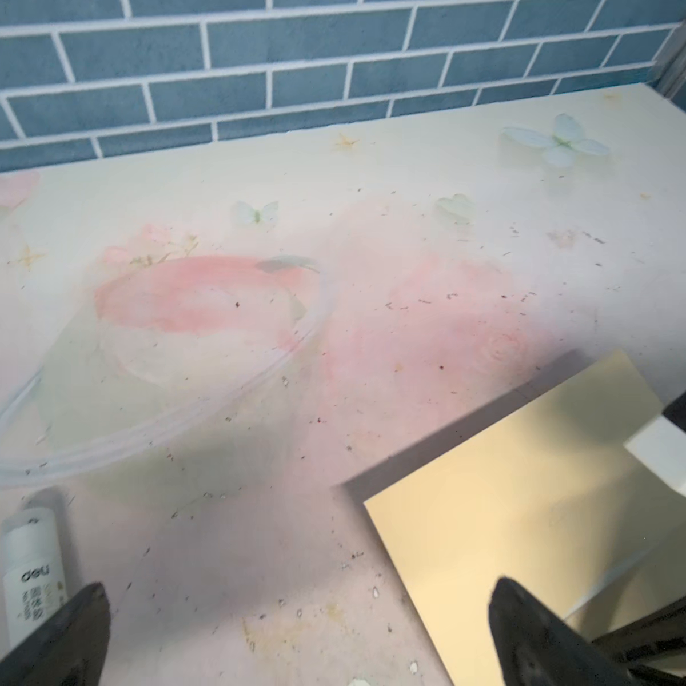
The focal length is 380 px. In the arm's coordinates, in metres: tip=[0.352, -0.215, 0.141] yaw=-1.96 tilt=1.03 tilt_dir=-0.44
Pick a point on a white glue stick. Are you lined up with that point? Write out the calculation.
White glue stick: at (32, 564)
Where the gripper would land if lowered straight down: (272, 617)
Error right in the picture: about -0.121 m
Error up in the picture: about 0.021 m
Picture right, in the arm's axes = (cos(yaw), sin(yaw)) = (cos(-1.96), sin(-1.96)) = (-0.379, -0.925)
Picture up, in the arm's axes = (-sin(yaw), cos(yaw)) = (0.925, -0.379)
Move = error right * picture right + error up * picture up = -0.121 * (-0.379, -0.925) + 0.021 * (0.925, -0.379) = (0.065, 0.104) m
Target = tip + move = (0.352, -0.215) + (0.065, 0.104) = (0.417, -0.111) m
Length of the move = sqrt(0.065^2 + 0.104^2) = 0.123 m
Lined up (within 0.02 m)? 0.123 >= 0.02, so no
